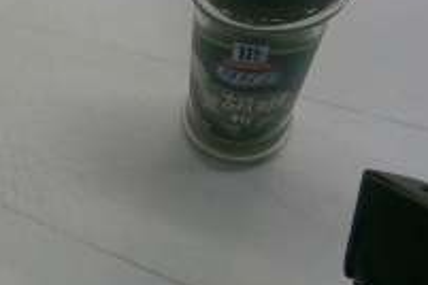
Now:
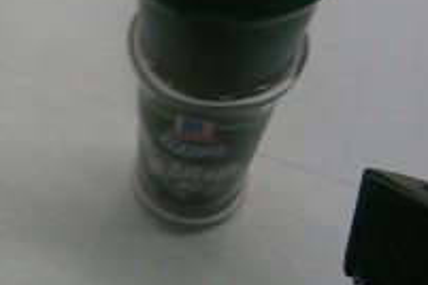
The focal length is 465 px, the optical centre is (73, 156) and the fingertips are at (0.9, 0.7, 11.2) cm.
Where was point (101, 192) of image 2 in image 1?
[152, 138]
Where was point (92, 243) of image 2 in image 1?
[147, 183]
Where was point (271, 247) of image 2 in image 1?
[318, 179]
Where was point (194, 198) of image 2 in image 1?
[246, 131]
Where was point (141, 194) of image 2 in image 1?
[192, 136]
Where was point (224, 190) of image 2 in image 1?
[274, 122]
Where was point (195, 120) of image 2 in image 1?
[251, 46]
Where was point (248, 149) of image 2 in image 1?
[298, 77]
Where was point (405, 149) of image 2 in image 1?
out of view
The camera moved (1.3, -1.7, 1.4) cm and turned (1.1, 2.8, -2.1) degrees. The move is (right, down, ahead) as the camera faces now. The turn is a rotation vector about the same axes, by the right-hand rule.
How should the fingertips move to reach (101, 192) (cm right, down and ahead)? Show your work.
In image 1: (152, 138)
Lens distortion: small
Corrected for the turn = (152, 138) rotated by (-1.1, -2.8, 2.1) degrees = (129, 150)
Disparity in y = 150 - 192 = -42 px
Pixels from centre = 150 - 156 = -6 px
Depth = (focal length × move down - pixels from centre × move ahead) / disparity = (465 × (-1.7) - (-6) × 1.4) / (-42) = (-790.5 - (-8.4)) / (-42) = -782.1 / (-42) = 18.6 cm
Right of the camera = (x - centre x) × depth / focal length = (101 - 73) × 18.6 / 465 = 1.1 cm
Down from the camera = (y - centre y) × depth / focal length = (192 - 156) × 18.6 / 465 = 1.4 cm
Offset = (right, down, depth) - fingertips = (1.1, 1.4, 18.6) - (0.9, 0.7, 11.2) = (0.2, 0.7, 7.4) cm
Would closing now pinch that exact spot? no
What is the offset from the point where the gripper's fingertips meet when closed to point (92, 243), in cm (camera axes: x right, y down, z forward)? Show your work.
In image 1: (147, 183)
Lens distortion: small
Corrected for the turn = (147, 183) rotated by (-1.1, -2.8, 2.1) degrees = (123, 194)
Disparity in y = 194 - 243 = -49 px
Pixels from centre = 194 - 156 = 38 px
Depth = (focal length × move down - pixels from centre × move ahead) / disparity = (465 × (-1.7) - 38 × 1.4) / (-49) = (-790.5 - 53.2) / (-49) = -843.7 / (-49) = 17.2 cm
Right of the camera = (x - centre x) × depth / focal length = (92 - 73) × 17.2 / 465 = 0.7 cm
Down from the camera = (y - centre y) × depth / focal length = (243 - 156) × 17.2 / 465 = 3.2 cm
Offset = (right, down, depth) - fingertips = (0.7, 3.2, 17.2) - (0.9, 0.7, 11.2) = (-0.2, 2.5, 6.0) cm
Would closing now pinch that exact spot? no
